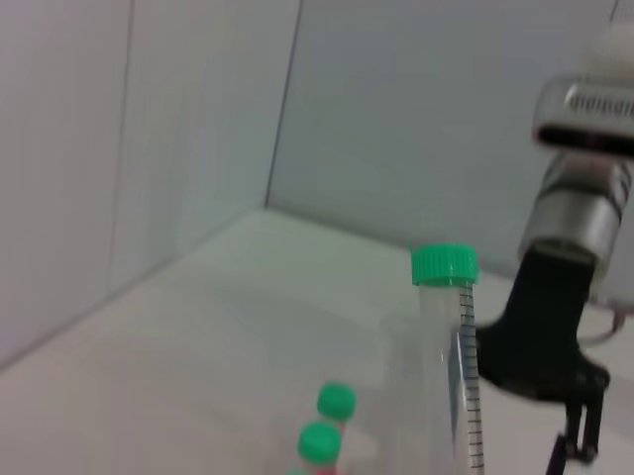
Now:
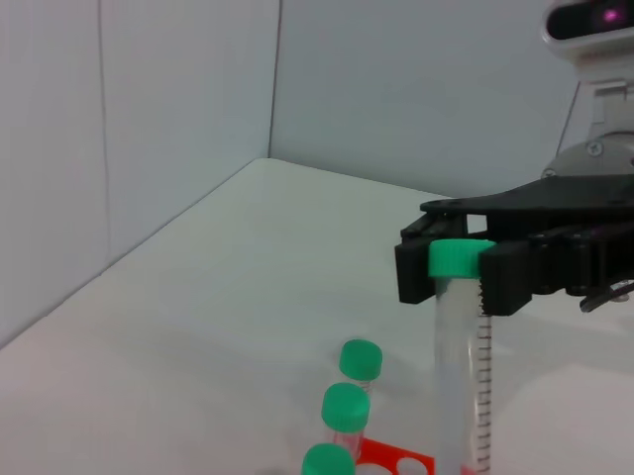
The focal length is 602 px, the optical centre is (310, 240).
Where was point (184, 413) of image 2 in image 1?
[170, 442]
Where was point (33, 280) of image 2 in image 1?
[39, 307]
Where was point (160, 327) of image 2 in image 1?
[153, 359]
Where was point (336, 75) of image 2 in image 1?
[334, 134]
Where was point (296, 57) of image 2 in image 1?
[299, 115]
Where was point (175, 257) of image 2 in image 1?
[171, 294]
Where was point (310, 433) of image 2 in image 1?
[286, 470]
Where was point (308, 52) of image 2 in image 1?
[310, 112]
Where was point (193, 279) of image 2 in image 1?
[187, 316]
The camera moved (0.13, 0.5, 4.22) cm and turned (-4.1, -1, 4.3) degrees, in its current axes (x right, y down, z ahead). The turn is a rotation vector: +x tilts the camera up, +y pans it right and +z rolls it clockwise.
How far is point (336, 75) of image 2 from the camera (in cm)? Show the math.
In image 1: (334, 134)
Lens distortion: small
With the camera's turn undone = (334, 134) rotated by (4.1, 1, -4.3) degrees = (335, 87)
Disparity in y = 87 - 75 = 12 px
Pixels from centre = 87 - 240 = -153 px
Depth = (focal length * move down - pixels from centre * move ahead) / disparity = (602 * 0.5 - (-153) * 4.22) / 12 = (301 - (-645.66)) / 12 = 946.66 / 12 = 78.9 cm
